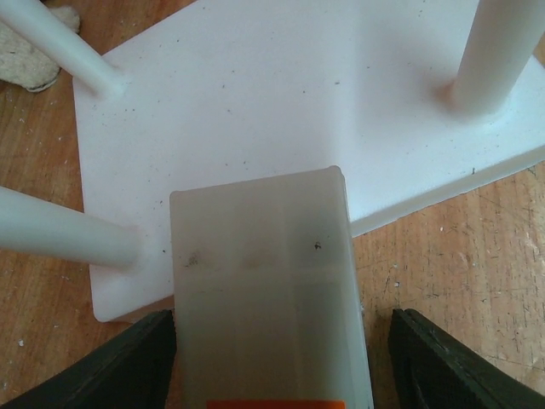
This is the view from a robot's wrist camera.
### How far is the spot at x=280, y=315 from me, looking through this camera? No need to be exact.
8 cm

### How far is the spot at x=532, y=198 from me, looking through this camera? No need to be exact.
10 cm

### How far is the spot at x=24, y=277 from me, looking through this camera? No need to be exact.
15 cm

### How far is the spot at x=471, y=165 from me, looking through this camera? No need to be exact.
9 cm

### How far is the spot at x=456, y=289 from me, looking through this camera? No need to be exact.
10 cm

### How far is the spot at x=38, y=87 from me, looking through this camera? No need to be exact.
18 cm

